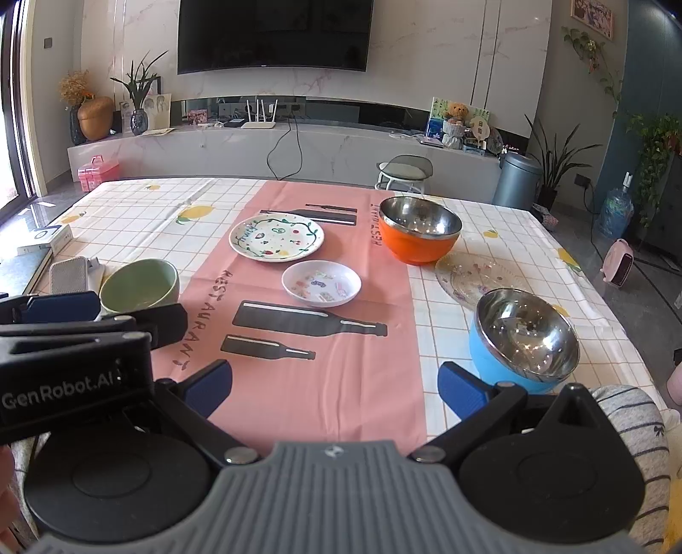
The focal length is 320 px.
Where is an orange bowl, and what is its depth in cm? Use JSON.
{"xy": [420, 235], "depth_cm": 41.2}
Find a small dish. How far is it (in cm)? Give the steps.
Location: (321, 282)
Edge pixels: (281, 284), (361, 284)
Size in the image = 361 - 281 = 80 px
Real size ≈ 9.9 cm
Depth = focal length * real size / size in the image = 320 * 9.9 / 80 = 39.6 cm
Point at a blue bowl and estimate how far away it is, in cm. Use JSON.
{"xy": [524, 337], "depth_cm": 29.1}
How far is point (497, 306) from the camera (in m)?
0.303
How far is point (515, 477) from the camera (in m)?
0.045
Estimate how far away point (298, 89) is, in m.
1.721
